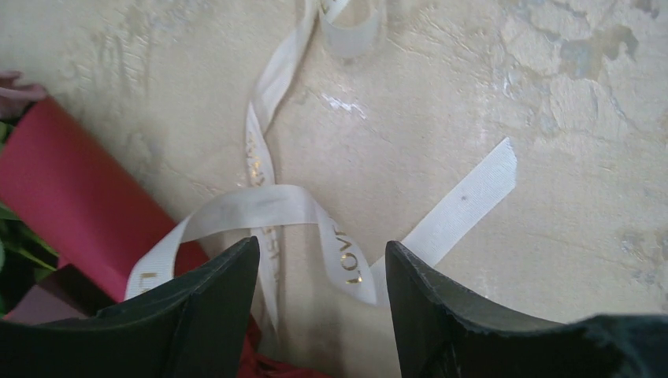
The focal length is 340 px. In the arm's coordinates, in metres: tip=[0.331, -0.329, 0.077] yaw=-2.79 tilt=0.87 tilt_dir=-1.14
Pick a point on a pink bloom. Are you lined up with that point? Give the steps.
Pink bloom: at (17, 94)
Going straight down, the gripper lands at: (332, 235)
Error right in the image ~ -0.182 m
Error up in the image ~ 0.079 m
Image right, in the arm's axes = (cos(yaw), sin(yaw)) = (cos(-2.79), sin(-2.79)) = (-0.939, -0.344)
Image up, in the arm's axes = (-sin(yaw), cos(yaw)) = (0.344, -0.939)
Move = error right * image right + error up * image up = -0.182 * (-0.939, -0.344) + 0.079 * (0.344, -0.939) = (0.198, -0.012) m
New position = tip + move = (0.331, -0.329) + (0.198, -0.012) = (0.529, -0.341) m
Distance to move = sqrt(0.198**2 + (-0.012)**2) = 0.198 m
Lined up (within 0.02 m)? 0.198 >= 0.02, so no
